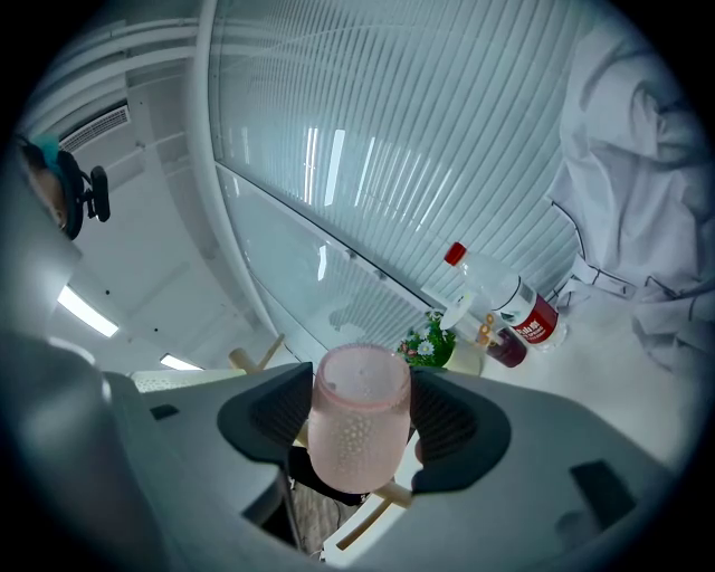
I'd like the distance from the camera to the pink cup.
The photo places the pink cup at a depth of 0.070 meters.
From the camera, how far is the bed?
I'd need a view that shows the bed, and this one doesn't.
